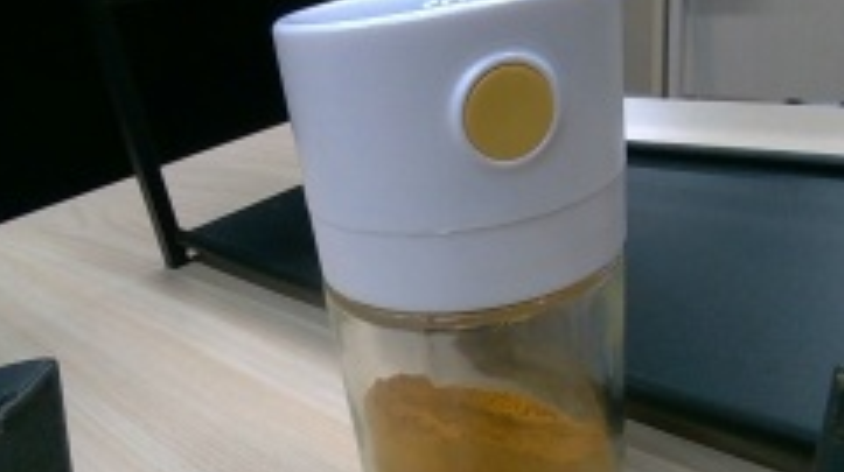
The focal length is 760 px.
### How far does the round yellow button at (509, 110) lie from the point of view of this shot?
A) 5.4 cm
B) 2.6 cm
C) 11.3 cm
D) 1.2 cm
C) 11.3 cm

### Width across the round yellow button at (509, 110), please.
1.4 cm

